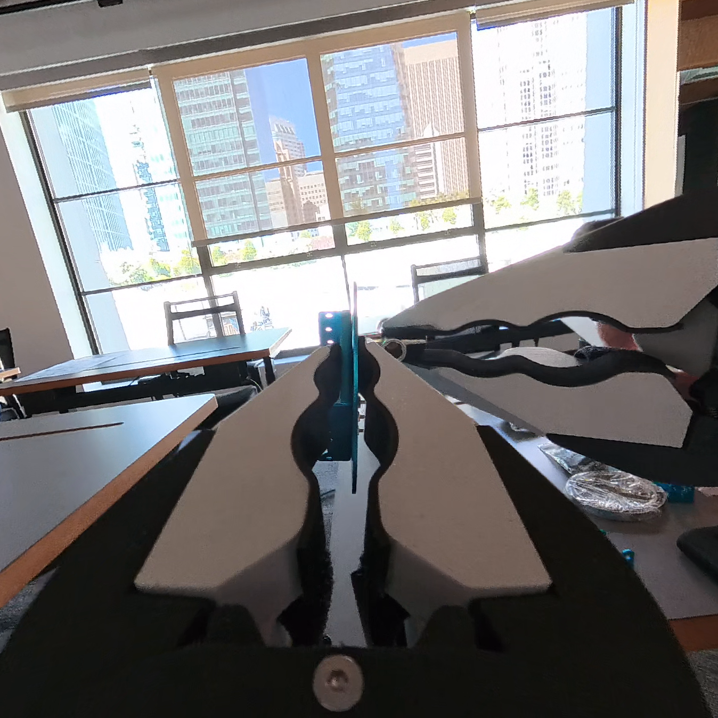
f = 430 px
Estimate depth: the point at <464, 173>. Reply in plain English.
Relative to the camera, the point at <464, 173> sits at a depth of 3782 mm.

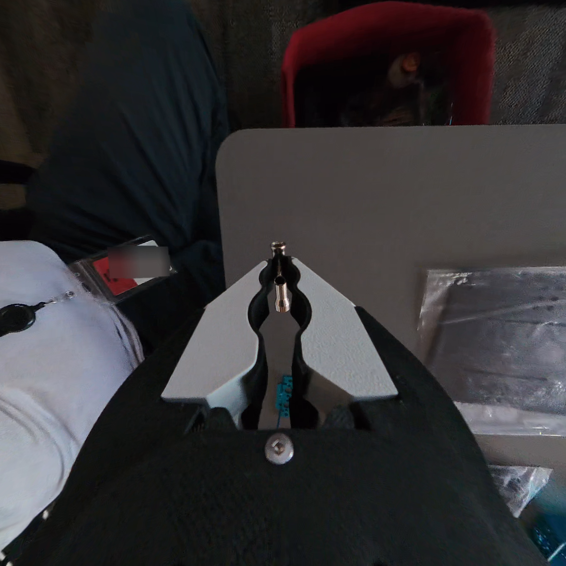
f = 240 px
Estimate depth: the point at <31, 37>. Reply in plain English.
Relative to the camera, the point at <31, 37> sits at a depth of 773 mm.

